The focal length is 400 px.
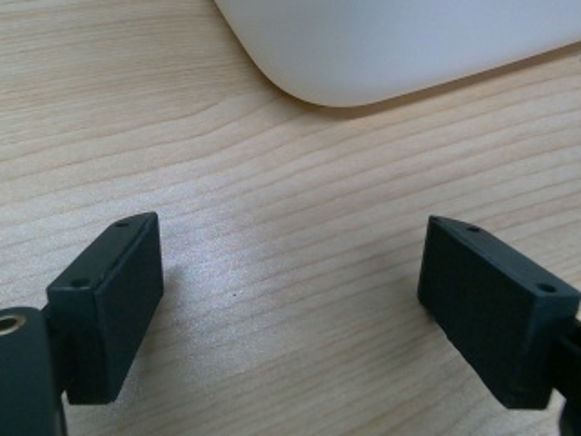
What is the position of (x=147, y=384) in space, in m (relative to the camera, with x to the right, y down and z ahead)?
(-0.035, 0.041, 0.093)

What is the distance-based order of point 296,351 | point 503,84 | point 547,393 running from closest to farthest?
point 547,393
point 296,351
point 503,84

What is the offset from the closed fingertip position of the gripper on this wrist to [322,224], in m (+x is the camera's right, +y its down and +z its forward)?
(0.010, -0.006, 0.005)

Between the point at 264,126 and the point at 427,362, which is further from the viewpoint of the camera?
the point at 264,126

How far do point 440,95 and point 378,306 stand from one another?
0.085 metres

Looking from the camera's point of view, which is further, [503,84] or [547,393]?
[503,84]

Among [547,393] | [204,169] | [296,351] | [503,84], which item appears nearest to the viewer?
[547,393]

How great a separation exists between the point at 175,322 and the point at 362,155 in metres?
0.078

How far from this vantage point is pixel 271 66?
12.0cm

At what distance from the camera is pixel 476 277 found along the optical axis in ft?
0.255

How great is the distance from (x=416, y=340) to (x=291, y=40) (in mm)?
87

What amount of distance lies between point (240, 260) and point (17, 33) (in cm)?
13.4

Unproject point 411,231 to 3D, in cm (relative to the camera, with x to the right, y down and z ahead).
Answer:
(3.5, 0.4, 12.0)

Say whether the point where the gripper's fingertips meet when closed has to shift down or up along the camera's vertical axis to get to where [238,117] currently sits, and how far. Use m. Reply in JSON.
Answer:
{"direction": "up", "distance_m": 0.042}

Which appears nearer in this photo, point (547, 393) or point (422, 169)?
point (547, 393)

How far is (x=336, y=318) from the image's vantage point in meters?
0.105

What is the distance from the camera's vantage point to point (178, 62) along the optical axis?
147 millimetres

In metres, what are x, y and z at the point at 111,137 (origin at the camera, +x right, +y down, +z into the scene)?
(-0.060, -0.027, 0.127)

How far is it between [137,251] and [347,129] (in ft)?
0.286

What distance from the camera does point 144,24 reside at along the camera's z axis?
0.156 m

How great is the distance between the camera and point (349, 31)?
105 millimetres

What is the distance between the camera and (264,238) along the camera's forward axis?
4.50 inches

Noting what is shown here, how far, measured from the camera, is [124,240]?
75mm

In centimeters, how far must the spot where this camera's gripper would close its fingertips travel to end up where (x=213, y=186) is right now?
3.0

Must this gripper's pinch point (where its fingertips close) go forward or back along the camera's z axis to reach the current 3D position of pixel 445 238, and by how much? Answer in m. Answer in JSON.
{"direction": "back", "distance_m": 0.028}

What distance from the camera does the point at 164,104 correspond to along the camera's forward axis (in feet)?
0.445

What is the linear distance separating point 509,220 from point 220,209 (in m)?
0.087
